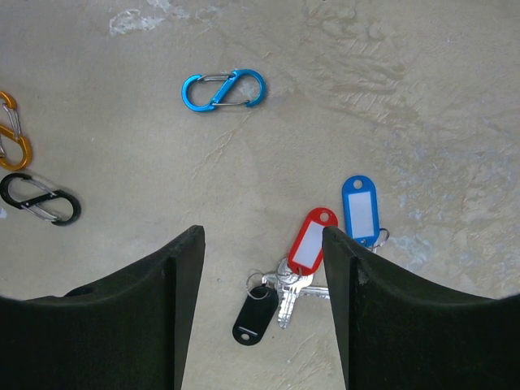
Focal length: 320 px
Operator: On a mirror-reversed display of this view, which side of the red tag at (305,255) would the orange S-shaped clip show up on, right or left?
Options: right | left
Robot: right
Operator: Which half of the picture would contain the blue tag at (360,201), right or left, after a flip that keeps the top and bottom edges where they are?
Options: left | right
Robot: left
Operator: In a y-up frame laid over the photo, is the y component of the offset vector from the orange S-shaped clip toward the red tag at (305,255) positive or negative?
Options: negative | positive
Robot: negative
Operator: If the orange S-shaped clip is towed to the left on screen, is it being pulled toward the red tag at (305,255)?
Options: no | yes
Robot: no
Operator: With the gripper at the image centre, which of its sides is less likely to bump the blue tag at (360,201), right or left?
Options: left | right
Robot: left
